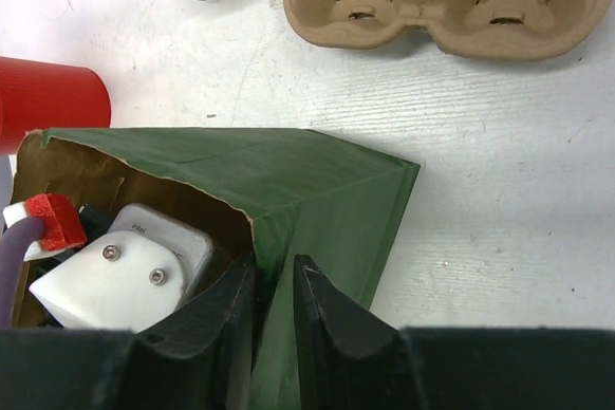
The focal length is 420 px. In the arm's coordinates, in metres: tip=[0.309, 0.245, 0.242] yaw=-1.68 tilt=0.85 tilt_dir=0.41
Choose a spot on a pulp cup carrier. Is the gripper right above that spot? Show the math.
Pulp cup carrier: at (443, 5)
Going straight down, the gripper lands at: (319, 240)
Gap right in the picture ~ 0.024 m
Gap up in the picture ~ 0.135 m
Picture right, in the arm's axes = (cos(yaw), sin(yaw)) = (cos(-1.68), sin(-1.68)) = (-0.109, -0.994)
Picture up, in the arm's axes = (-sin(yaw), cos(yaw)) = (0.994, -0.109)
Move = gap right * picture right + gap up * picture up = 0.024 * (-0.109, -0.994) + 0.135 * (0.994, -0.109) = (0.132, -0.039) m
New position = tip + move = (0.309, 0.245) + (0.132, -0.039) = (0.441, 0.206) m
Length of the move = sqrt(0.132**2 + (-0.039)**2) = 0.138 m
Lined up (within 0.02 m)? 0.138 >= 0.02, so no
